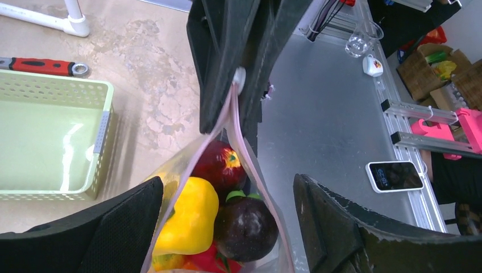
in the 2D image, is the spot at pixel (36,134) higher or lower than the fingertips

Higher.

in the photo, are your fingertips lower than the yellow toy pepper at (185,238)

No.

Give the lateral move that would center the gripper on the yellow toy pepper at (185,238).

3.8 cm left.

